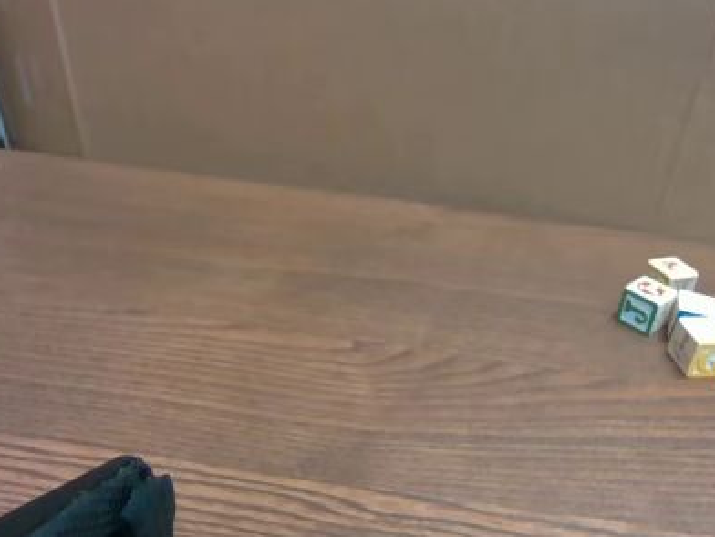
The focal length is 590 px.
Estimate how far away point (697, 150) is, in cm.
57.6
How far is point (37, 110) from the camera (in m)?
0.667
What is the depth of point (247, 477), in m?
0.298
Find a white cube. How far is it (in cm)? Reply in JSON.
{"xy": [672, 271], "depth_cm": 47.8}
